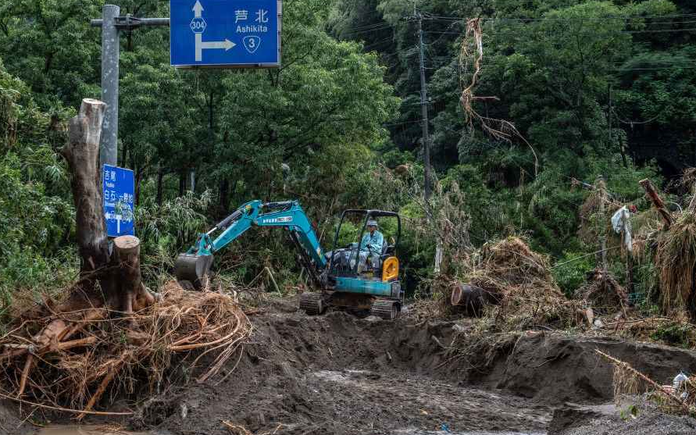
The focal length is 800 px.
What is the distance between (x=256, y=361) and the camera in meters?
8.62

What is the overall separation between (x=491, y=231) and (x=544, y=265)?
1411 cm

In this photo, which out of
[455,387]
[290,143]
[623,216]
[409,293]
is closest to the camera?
[455,387]

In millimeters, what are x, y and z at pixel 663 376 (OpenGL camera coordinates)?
(3572, -1797, -9185)

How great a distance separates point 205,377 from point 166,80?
39.8ft

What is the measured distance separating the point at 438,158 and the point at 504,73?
268 inches

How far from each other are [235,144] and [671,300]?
12.0 metres

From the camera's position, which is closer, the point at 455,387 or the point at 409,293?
the point at 455,387

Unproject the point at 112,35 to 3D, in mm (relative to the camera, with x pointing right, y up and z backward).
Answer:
(-2361, 1822, -7964)

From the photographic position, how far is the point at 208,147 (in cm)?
1983

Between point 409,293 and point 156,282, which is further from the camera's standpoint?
point 409,293

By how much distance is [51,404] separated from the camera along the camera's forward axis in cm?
747

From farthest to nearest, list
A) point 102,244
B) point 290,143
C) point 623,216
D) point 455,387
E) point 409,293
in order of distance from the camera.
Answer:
point 409,293
point 290,143
point 623,216
point 455,387
point 102,244

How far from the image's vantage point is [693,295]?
32.1 ft

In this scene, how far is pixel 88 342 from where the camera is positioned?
7736mm

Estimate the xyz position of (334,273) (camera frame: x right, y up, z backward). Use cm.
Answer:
(-23, -98, -1402)

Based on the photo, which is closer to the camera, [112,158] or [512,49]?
[112,158]

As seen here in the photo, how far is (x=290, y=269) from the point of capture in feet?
64.5

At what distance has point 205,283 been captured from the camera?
10.5m

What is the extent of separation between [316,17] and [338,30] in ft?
60.5

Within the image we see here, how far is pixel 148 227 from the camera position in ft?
48.6

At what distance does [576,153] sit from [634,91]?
293cm

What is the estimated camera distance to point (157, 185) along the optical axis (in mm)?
20640
